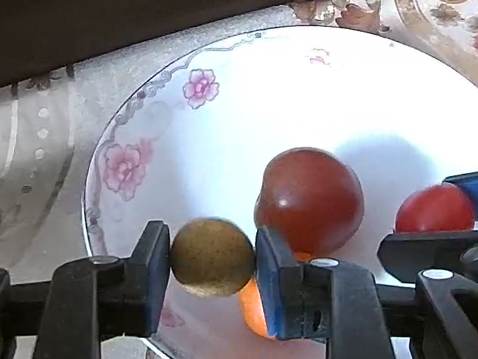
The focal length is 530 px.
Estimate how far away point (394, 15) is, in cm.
31.8
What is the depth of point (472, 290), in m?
0.09
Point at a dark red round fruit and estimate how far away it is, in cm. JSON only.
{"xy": [312, 201], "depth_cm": 18.4}
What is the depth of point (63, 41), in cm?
27.0
